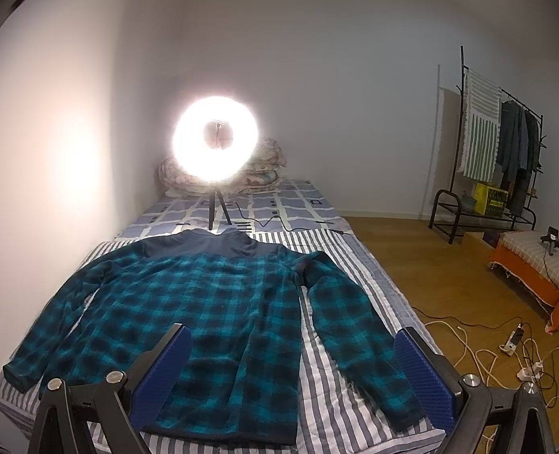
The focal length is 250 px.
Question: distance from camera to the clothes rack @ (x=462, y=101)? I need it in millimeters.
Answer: 1709 millimeters

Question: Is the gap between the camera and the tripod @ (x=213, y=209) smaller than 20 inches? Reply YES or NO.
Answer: NO

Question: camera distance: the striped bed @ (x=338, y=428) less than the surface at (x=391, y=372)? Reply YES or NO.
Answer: YES

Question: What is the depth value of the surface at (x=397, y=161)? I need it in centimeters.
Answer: 200.8 centimeters

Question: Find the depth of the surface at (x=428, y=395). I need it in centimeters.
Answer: 6.5 centimeters

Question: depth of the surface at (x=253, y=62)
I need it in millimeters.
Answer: 1551 millimeters

